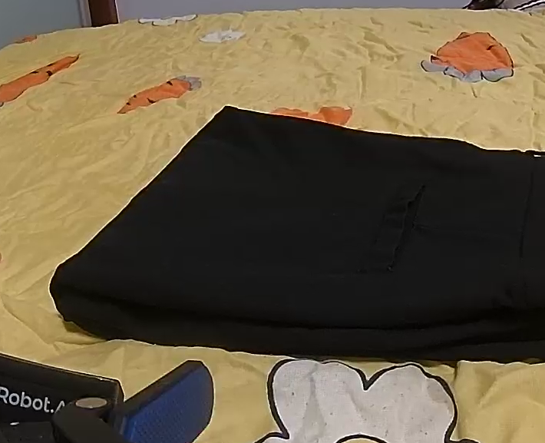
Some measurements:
What's the spatial distance between point x=145, y=370 and point x=480, y=237? Answer in millimetres. Leave out the unit.
176
How much distance separates the camera from point x=422, y=341? Answer in millimetres. Leave out the unit.
236
What distance separates point x=241, y=203 from the camera? Answer in millimetres. Leave out the unit.
340
Which object, point x=480, y=237 or point x=467, y=288, has more distance to the camera?
point x=480, y=237
From where this photo was taken, how far away is point x=145, y=370? Answer in millimetres. Leave out the unit.
255
Checking: how far is point x=467, y=148 from my camera right now? Answer in millimetres. Leave out the unit.
343
Depth of point x=67, y=312 from the viewer? Answer in millimetres. Leave out the unit.
282
